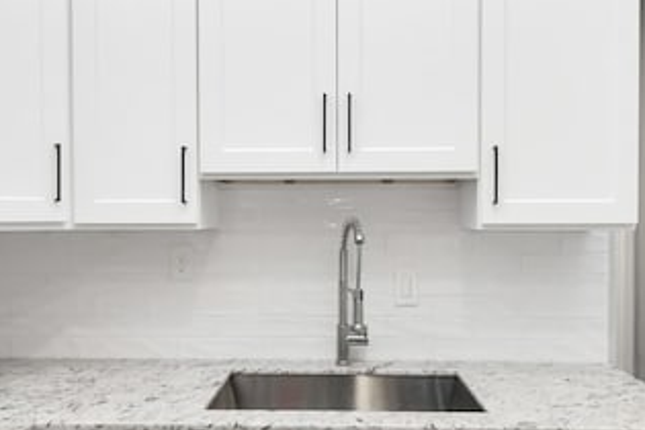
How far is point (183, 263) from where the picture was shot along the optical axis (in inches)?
85.7

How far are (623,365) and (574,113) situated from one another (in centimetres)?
309

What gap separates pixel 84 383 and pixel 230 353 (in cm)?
50

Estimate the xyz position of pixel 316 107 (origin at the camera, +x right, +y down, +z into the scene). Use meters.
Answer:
(-0.02, -0.32, 1.84)

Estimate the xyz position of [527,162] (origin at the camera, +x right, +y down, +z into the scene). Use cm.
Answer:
(61, -15, 182)

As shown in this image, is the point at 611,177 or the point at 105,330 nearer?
the point at 611,177

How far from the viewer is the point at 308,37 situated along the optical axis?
183 cm

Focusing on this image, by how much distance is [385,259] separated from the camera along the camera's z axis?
2151 mm

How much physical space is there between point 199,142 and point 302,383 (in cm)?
85

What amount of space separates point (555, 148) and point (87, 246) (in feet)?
5.27

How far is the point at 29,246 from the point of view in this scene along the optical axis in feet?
7.21

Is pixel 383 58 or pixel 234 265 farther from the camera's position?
pixel 234 265

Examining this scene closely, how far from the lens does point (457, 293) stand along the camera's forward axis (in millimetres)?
2146

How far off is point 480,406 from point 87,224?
1.27 meters

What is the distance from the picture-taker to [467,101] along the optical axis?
71.8 inches

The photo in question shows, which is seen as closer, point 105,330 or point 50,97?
point 50,97

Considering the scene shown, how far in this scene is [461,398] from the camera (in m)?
1.90

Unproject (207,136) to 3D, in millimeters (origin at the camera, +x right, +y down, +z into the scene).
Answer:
(-345, -237, 1848)

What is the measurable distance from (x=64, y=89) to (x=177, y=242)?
0.64 metres

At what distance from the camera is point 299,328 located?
2.16m

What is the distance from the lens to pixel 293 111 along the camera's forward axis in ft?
6.05
